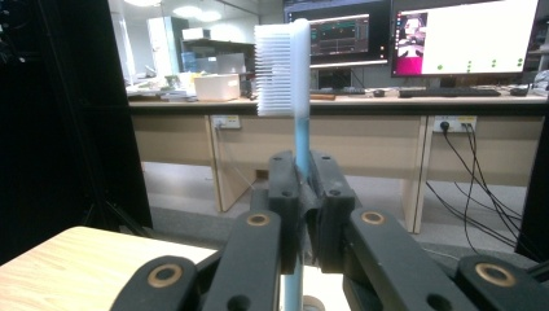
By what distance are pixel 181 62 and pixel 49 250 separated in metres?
4.672

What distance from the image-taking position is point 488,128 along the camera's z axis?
1.268m

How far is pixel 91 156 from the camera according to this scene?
4.506 feet

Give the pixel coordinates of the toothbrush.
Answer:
(297, 117)

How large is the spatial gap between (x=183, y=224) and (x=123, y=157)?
0.611 m

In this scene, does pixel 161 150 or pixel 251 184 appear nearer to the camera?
pixel 161 150

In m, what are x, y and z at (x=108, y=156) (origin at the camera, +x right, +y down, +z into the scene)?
(-0.831, 0.003, 1.401)

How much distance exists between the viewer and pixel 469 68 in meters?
1.452

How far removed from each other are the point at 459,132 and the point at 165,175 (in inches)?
90.05

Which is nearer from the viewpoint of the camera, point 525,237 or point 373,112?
point 373,112

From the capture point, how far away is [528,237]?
1.111m

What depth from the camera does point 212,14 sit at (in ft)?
13.834

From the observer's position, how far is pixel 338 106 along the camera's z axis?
105.3 centimetres

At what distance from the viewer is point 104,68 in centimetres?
123.9

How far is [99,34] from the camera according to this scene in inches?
46.79

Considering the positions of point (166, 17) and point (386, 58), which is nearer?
point (386, 58)

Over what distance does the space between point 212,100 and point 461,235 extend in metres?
1.576

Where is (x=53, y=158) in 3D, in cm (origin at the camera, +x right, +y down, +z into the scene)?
(-102.6, 1.5, 129.9)
